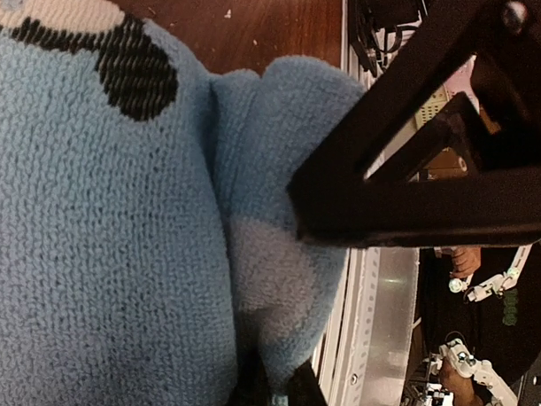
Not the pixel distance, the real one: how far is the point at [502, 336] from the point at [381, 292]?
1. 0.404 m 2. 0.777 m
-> 2
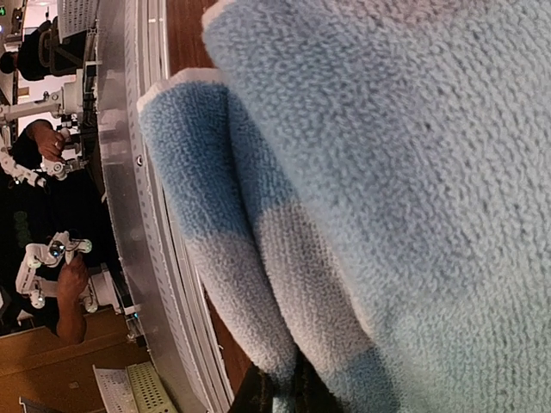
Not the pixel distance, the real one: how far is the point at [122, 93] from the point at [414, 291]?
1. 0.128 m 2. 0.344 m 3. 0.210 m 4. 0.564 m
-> 2
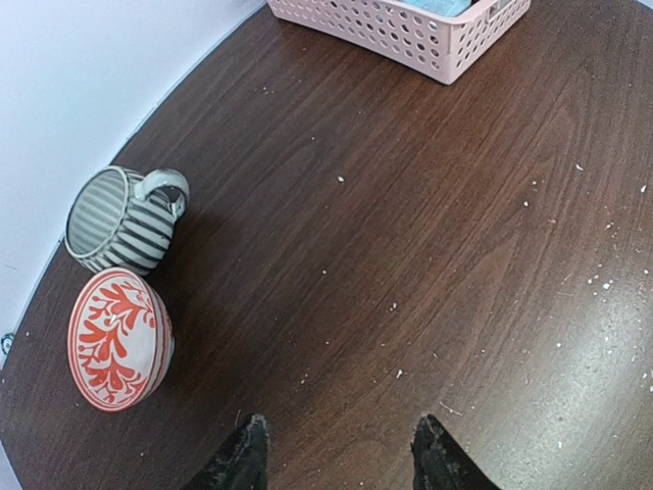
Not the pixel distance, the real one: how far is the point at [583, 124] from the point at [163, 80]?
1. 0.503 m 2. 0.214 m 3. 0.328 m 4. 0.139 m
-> 1
